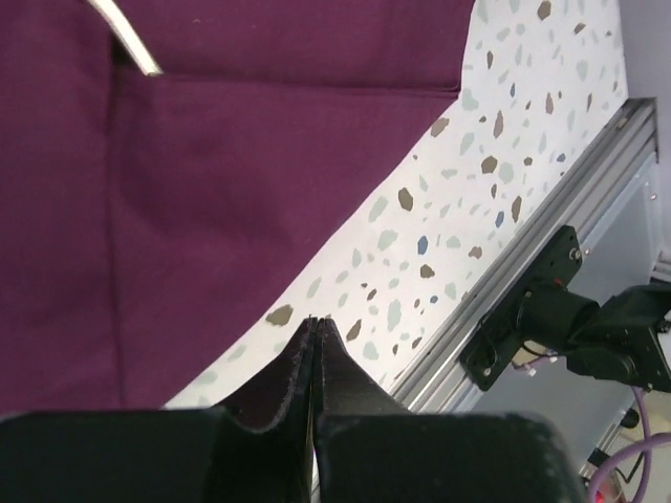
- Check: the spot at pixel (234, 487) nearer than 80 mm to camera? Write 1 for yes and 0 for no.
- 1
- So how far away from us is the spot at pixel (605, 218) in this picture?
- About 502 mm.
- Estimate how far from the lens the spot at pixel (243, 74) is.
- About 219 mm.
- Say the depth of the spot at pixel (383, 230).
- About 309 mm.
- the spot at pixel (479, 333) further from lens than the spot at pixel (286, 35)
Write 1 for yes and 0 for no.
- 1
- Estimate the true distance between the spot at pixel (234, 487) and the spot at pixel (605, 218).
- About 576 mm.
- How far is the spot at pixel (291, 43) from where the picture was taken?
- About 228 mm.
